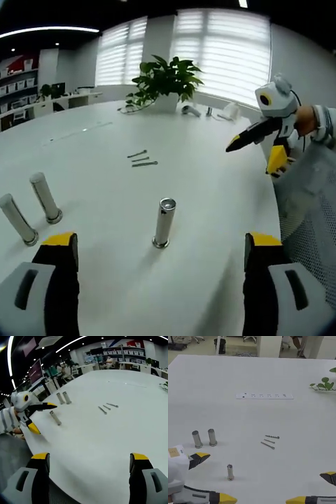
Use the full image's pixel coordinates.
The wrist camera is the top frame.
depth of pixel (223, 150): 42 cm.
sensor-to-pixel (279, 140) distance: 18 cm.
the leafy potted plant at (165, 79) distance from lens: 72 cm.
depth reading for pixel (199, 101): 220 cm.
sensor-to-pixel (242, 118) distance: 133 cm.
